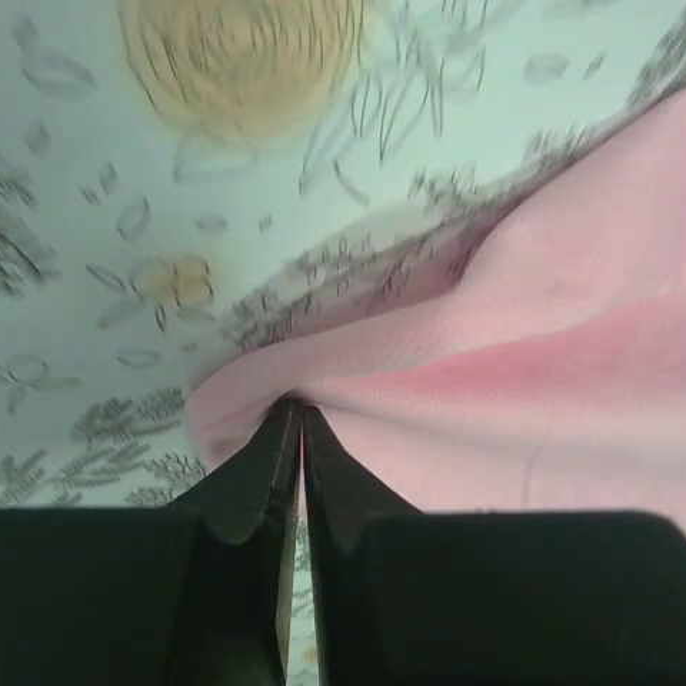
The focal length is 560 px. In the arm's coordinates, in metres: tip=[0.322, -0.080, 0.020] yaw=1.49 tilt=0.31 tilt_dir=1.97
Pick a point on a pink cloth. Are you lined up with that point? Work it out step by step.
Pink cloth: at (592, 368)
Where the gripper would land: (291, 397)
Gap right in the image ≈ 0.081 m
Gap up in the image ≈ 0.007 m
Image right, in the arm's axes = (cos(yaw), sin(yaw)) = (cos(1.49), sin(1.49)) = (0.081, 0.997)
Image up, in the arm's axes = (-sin(yaw), cos(yaw)) = (-0.997, 0.081)
Move = gap right · image right + gap up · image up = 0.081 · (0.081, 0.997) + 0.007 · (-0.997, 0.081) = (0.000, 0.081) m
Goal = tip + move = (0.322, -0.080) + (0.000, 0.081) = (0.322, 0.001) m
Distance to move = √(0.000² + 0.081²) = 0.081 m
Lined up (within 0.02 m)? 0.081 ≥ 0.02, so no
